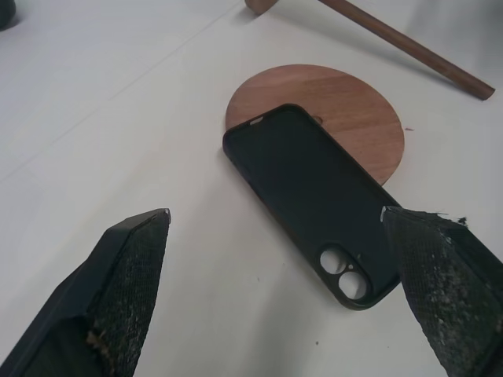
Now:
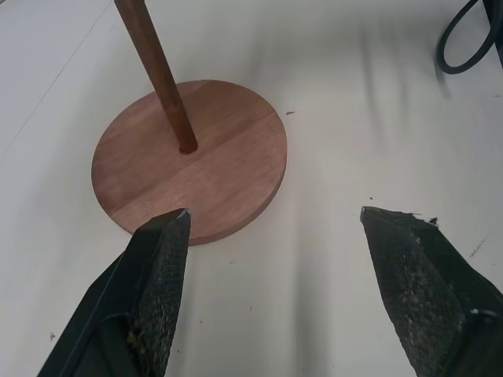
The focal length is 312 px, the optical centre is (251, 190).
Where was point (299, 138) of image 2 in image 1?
[412, 153]
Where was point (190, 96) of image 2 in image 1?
[329, 80]
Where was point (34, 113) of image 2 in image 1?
[186, 43]
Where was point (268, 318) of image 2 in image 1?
[344, 284]
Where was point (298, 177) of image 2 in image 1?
[401, 185]
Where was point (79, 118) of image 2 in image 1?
[223, 62]
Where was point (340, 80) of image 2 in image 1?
[464, 120]
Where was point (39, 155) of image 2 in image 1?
[182, 78]
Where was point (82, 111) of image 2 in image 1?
[227, 58]
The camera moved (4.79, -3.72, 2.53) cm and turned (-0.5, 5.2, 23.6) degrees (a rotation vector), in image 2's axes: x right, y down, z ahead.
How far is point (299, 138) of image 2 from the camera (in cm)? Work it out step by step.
Match in image 1: (412, 153)
Lens distortion: small
With the camera's turn undone = (412, 153) rotated by (0.5, -5.2, -23.6) degrees = (351, 98)
Parallax in x = 351 − 299 = 52 px
Pixels from centre = 351 − 251 = 100 px
Depth = (focal length × move right − pixels from centre × move ahead) ÷ parallax = (312 × 4.79 − 100 × 2.53) ÷ 52 = (1494.48 − 253) ÷ 52 = 1241.48 ÷ 52 = 23.9 cm
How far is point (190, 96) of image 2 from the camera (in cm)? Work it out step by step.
Match in image 1: (329, 80)
Lens distortion: small
With the camera's turn undone = (329, 80) rotated by (0.5, -5.2, -23.6) degrees = (250, 62)
Parallax in x = 250 − 190 = 60 px
Pixels from centre = 250 − 251 = -1 px
Depth = (focal length × move right − pixels from centre × move ahead) ÷ parallax = (312 × 4.79 − (-1) × 2.53) ÷ 60 = (1494.48 − (-2.53)) ÷ 60 = 1497.01 ÷ 60 = 25.0 cm
